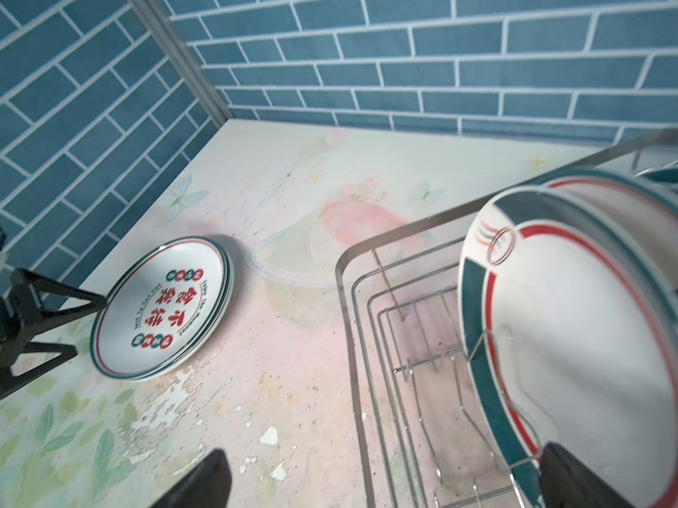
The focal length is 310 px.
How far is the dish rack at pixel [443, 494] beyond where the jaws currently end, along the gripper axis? 102 mm
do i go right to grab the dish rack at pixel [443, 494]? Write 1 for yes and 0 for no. 1
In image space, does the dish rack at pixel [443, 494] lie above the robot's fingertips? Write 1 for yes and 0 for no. 0
